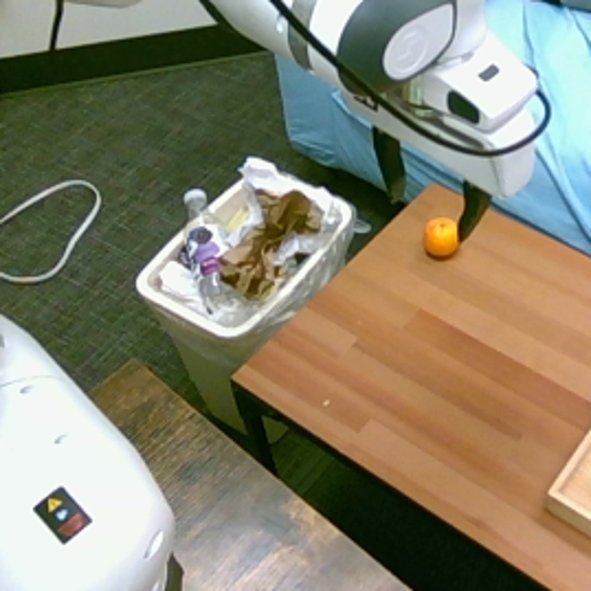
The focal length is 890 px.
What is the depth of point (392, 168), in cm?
87.1
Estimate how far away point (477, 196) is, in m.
0.807
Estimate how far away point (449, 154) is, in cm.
78.5
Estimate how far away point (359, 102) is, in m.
0.828
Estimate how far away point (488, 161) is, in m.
0.755
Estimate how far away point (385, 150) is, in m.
0.860
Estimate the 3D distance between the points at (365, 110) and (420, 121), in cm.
7.0
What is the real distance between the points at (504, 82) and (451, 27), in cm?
10.0
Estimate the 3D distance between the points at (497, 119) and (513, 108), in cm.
1.8
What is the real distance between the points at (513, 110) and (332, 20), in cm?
17.9
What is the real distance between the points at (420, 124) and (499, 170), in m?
0.088
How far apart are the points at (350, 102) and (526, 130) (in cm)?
18.9
